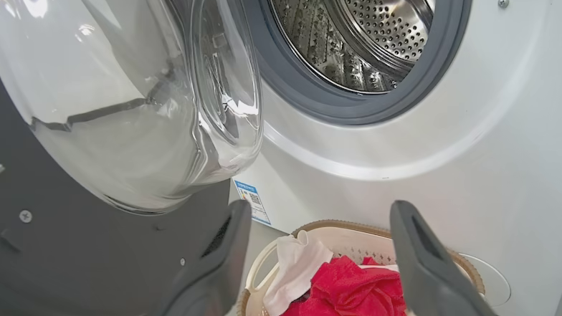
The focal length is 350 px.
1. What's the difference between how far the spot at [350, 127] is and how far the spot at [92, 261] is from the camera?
24.3 cm.
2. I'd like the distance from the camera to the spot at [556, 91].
28.0 cm.
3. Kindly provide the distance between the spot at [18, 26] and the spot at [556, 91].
38.1 cm.
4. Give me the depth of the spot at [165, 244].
30.9 cm.
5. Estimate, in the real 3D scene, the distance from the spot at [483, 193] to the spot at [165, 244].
33.3 cm.
